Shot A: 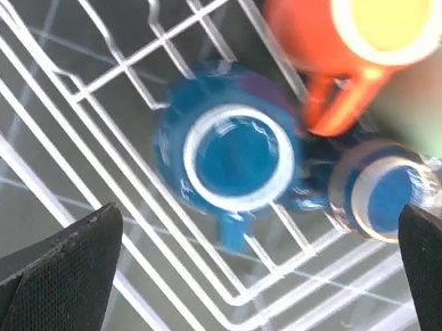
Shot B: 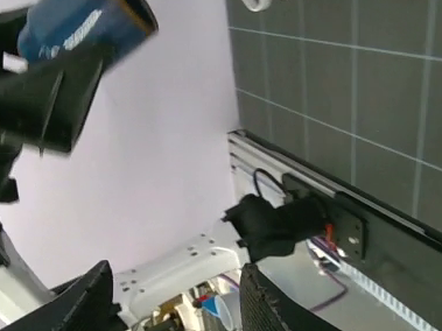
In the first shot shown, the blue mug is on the right.
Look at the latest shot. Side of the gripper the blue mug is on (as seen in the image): left
